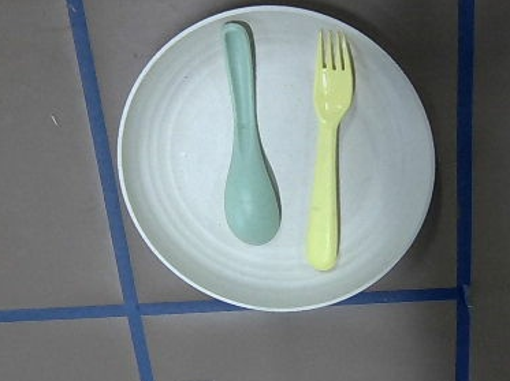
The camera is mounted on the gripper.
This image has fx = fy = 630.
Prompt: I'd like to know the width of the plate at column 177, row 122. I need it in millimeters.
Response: 207 mm

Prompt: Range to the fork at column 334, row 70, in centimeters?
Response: 39.7 cm

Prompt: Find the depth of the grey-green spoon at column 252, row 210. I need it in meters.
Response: 0.424 m

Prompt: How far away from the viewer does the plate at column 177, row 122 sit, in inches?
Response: 16.3 in

